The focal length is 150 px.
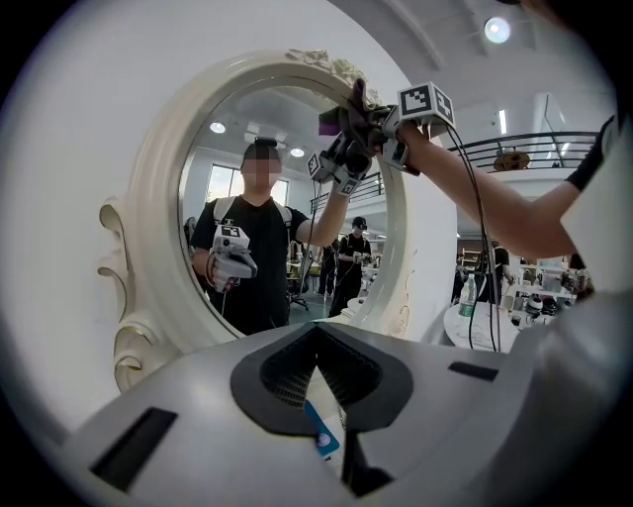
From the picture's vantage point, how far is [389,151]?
0.232 m

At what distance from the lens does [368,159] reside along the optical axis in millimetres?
324

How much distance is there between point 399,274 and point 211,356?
0.382m

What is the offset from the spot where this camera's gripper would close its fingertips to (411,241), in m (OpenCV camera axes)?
(0.259, -0.083, 0.259)

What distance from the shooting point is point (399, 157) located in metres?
0.222

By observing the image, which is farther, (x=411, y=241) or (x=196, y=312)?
(x=411, y=241)

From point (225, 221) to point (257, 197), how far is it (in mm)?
179

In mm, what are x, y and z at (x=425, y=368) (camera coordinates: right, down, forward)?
(47, 50, 45)

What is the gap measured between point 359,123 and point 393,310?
44.6cm

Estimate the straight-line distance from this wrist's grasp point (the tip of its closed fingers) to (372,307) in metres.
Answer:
0.270

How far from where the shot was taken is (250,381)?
45mm

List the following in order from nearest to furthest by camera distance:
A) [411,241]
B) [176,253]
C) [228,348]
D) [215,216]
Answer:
[228,348]
[176,253]
[411,241]
[215,216]

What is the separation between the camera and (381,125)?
22.7 centimetres

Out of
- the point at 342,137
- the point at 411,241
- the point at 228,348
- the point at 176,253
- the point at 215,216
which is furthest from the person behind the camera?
the point at 215,216

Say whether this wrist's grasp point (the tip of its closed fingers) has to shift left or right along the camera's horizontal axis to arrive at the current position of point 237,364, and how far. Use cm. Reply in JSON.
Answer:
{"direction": "left", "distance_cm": 4.3}

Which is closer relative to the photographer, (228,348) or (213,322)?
(228,348)

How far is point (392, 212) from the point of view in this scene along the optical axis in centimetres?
37.9

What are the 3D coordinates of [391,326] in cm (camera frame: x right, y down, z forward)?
(20.2, 19.7, 34.7)

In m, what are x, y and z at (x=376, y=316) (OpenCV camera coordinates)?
(0.142, 0.149, 0.314)

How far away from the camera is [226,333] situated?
6.32 inches

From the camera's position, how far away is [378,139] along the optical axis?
0.834ft

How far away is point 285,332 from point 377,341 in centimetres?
5.8

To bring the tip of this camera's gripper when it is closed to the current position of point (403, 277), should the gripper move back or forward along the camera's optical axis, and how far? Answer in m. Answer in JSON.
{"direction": "forward", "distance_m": 0.241}

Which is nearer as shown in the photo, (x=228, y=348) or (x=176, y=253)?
(x=228, y=348)

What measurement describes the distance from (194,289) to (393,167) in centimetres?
49.0

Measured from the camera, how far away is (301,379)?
0.084 meters
